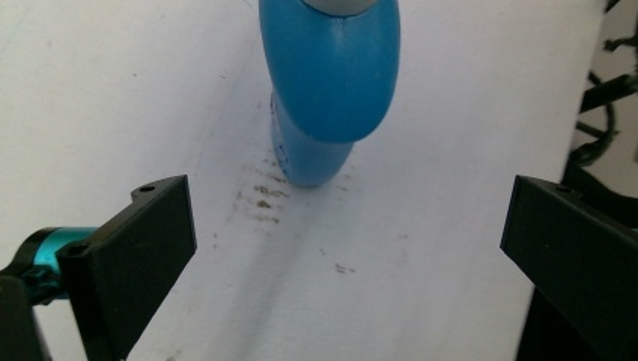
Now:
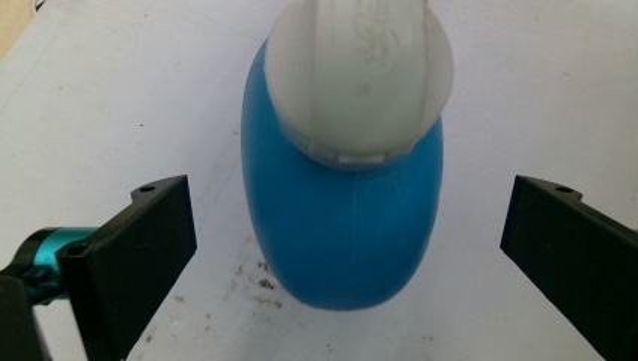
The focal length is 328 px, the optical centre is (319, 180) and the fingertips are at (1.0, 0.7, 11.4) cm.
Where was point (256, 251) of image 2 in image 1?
[252, 177]
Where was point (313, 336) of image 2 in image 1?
[308, 244]
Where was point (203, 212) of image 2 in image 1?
[201, 148]
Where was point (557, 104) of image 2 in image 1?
[496, 40]
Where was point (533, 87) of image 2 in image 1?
[476, 26]
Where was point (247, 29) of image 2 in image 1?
out of view
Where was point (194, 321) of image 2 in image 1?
[203, 240]
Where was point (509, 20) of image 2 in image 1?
out of view
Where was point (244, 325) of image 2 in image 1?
[247, 240]
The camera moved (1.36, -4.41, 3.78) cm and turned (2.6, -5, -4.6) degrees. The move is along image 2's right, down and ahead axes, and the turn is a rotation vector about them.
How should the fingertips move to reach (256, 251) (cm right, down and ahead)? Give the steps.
In image 1: (252, 177)
Lens distortion: small
With the camera's turn undone = (252, 177) rotated by (-2.6, 5, 4.6) degrees = (281, 188)
Disparity in y = 188 - 251 = -63 px
Pixels from centre = 188 - 180 = 8 px
Depth = (focal length * move down - pixels from centre * move ahead) / disparity = (328 * (-4.41) - 8 * 3.78) / (-63) = (-1446.48 - 30.24) / (-63) = -1476.72 / (-63) = 23.4 cm
Right of the camera = (x - centre x) * depth / focal length = (256 - 319) * 23.4 / 328 = -4.5 cm
Down from the camera = (y - centre y) * depth / focal length = (251 - 180) * 23.4 / 328 = 5.1 cm
From the fingertips = (right, down, depth) - fingertips = (-4.5, 5.1, 23.4) - (1.0, 0.7, 11.4) = (-5.5, 4.4, 12.0) cm
Is that point where the fingertips would close? no
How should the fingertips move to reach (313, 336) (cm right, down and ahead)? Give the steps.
In image 1: (308, 244)
Lens distortion: small
With the camera's turn undone = (308, 244) rotated by (-2.6, 5, 4.6) degrees = (331, 260)
Disparity in y = 260 - 336 = -76 px
Pixels from centre = 260 - 180 = 80 px
Depth = (focal length * move down - pixels from centre * move ahead) / disparity = (328 * (-4.41) - 80 * 3.78) / (-76) = (-1446.48 - 302.4) / (-76) = -1748.88 / (-76) = 23.0 cm
Right of the camera = (x - centre x) * depth / focal length = (313 - 319) * 23.0 / 328 = -0.4 cm
Down from the camera = (y - centre y) * depth / focal length = (336 - 180) * 23.0 / 328 = 10.9 cm
From the fingertips = (right, down, depth) - fingertips = (-0.4, 10.9, 23.0) - (1.0, 0.7, 11.4) = (-1.4, 10.2, 11.6) cm
Is that point where the fingertips would close? no
